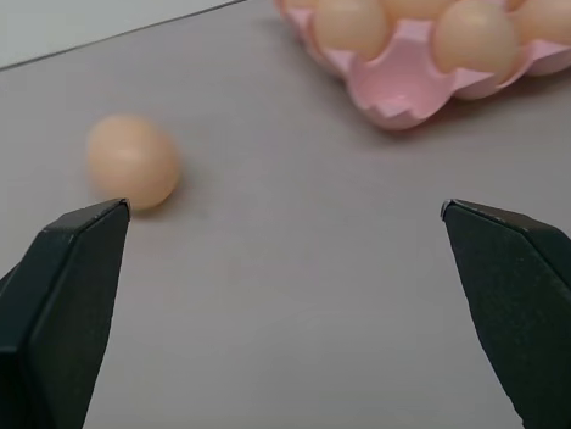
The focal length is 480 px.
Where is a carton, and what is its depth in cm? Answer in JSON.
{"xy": [406, 79], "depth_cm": 23.9}
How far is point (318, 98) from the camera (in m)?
0.261
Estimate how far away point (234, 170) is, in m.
0.228
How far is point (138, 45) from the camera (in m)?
0.307
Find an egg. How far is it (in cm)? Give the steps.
Pixel: (133, 160)
Endpoints: (87, 163), (182, 163)
Size in pixels = 182 - 87 = 95 px
True size ≈ 4.0 cm
Distance from the camera = focal length · true size / size in pixels = 480 · 4.0 / 95 = 20.2 cm
